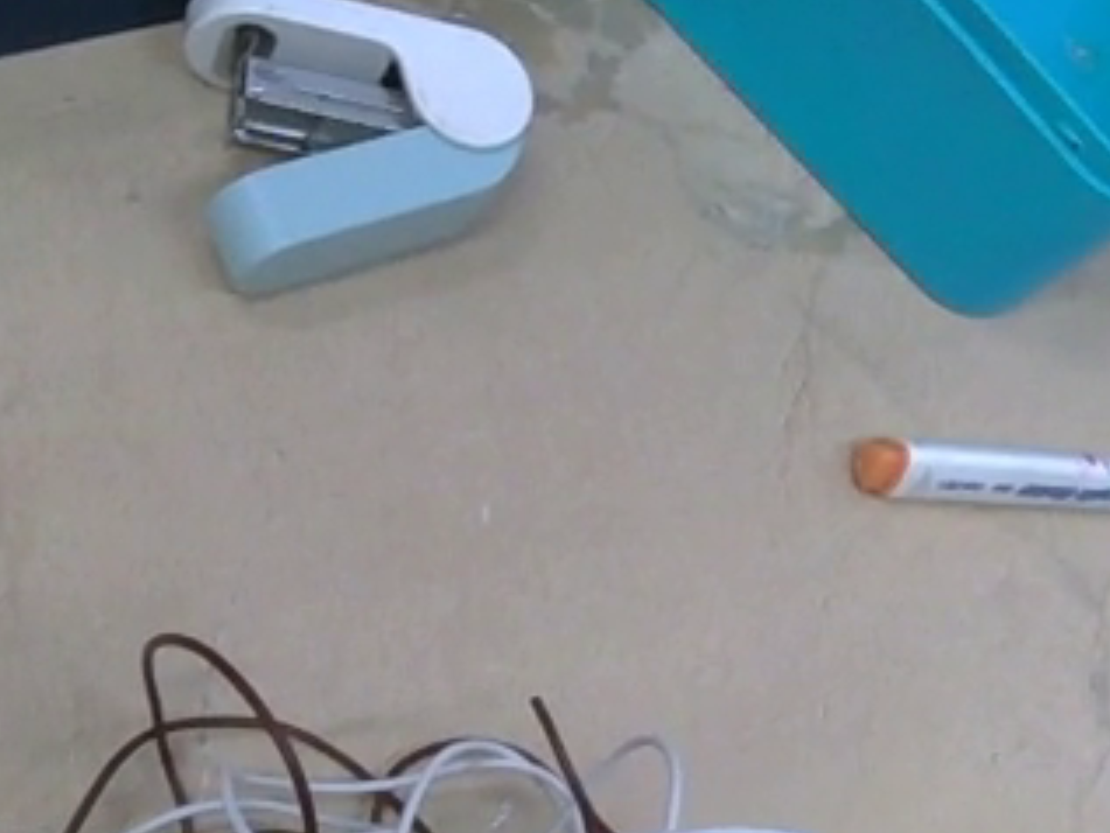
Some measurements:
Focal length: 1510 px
<question>Suppose the picture is rotated 270 degrees counterclockwise. Is the stapler then in the top or bottom half?</question>
<answer>Top</answer>
<question>With pixel x increasing to the right, is the image centre's x minus the stapler's x-coordinate positive or negative?</question>
<answer>Positive</answer>
